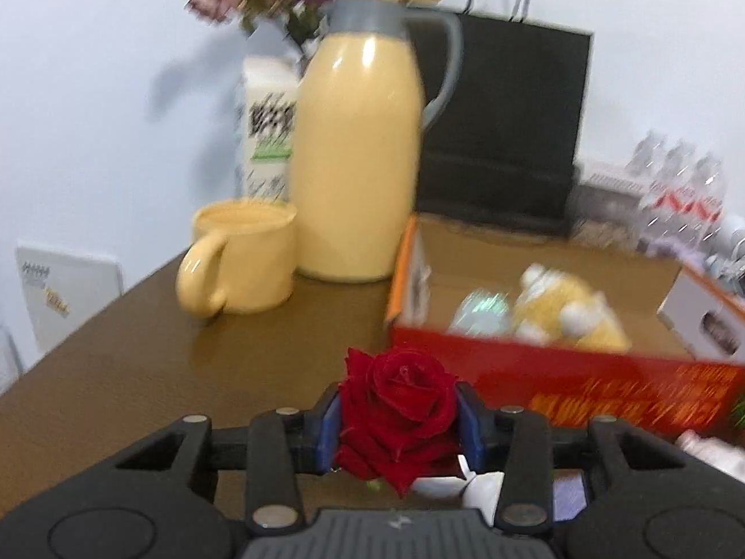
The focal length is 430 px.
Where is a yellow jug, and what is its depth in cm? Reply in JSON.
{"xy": [359, 152], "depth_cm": 38.4}
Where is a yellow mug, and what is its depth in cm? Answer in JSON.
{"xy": [245, 263], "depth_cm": 33.3}
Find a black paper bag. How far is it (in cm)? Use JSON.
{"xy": [507, 118], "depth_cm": 49.9}
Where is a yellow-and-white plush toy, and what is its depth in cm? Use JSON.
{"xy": [564, 312], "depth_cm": 23.3}
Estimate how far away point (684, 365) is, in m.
0.218
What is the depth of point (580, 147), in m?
0.601
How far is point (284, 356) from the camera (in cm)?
30.1
